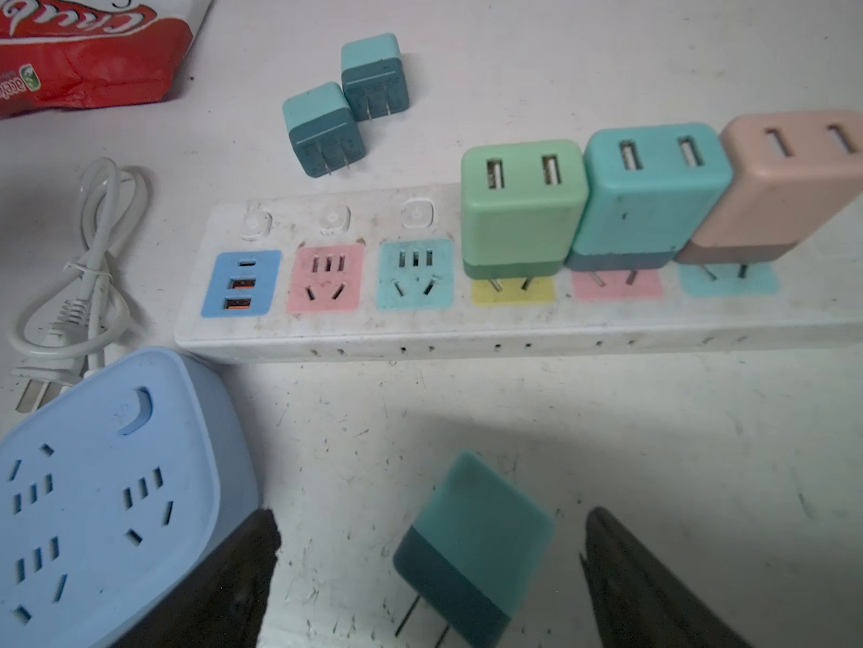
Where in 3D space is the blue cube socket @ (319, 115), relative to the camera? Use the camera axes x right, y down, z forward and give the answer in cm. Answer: -6.8, -11.5, 22.0
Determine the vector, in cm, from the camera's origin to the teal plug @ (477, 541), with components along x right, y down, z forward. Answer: 1.6, 7.1, 12.3
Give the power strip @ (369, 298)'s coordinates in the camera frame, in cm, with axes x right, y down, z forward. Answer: -2.7, -0.8, 16.2
